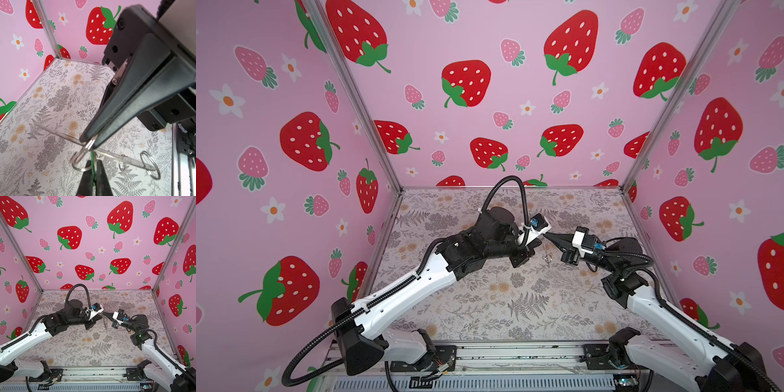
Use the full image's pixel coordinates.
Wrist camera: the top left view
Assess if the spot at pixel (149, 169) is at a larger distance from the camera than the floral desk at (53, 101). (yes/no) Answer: no
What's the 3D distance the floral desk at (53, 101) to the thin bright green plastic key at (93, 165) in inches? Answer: Estimated: 20.1 inches.
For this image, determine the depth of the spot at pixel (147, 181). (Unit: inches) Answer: The depth is 13.0 inches.
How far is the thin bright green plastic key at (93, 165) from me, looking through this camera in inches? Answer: Its depth is about 3.3 inches.
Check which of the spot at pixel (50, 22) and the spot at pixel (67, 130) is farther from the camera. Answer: It's the spot at pixel (50, 22).
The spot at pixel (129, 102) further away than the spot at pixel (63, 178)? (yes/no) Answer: no
